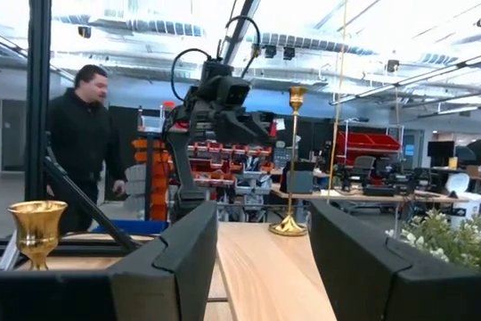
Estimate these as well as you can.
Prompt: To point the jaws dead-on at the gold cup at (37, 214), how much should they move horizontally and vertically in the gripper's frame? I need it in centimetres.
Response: 13.5 cm left / 3.9 cm down

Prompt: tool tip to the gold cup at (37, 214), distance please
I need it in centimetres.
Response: approx 15.4 cm

